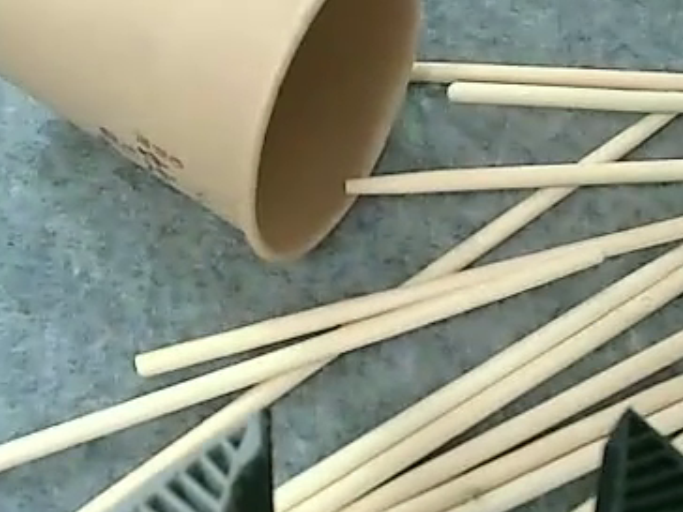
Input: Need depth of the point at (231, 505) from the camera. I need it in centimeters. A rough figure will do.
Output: That's 10 cm.
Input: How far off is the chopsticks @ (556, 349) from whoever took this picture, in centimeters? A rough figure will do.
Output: That's 19 cm.
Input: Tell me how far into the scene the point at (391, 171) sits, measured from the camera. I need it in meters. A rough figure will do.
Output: The depth is 0.21 m.
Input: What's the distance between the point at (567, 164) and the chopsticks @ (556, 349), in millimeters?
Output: About 49 mm apart.
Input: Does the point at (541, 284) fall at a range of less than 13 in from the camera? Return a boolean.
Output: true
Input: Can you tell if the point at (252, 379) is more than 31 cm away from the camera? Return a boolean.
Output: false
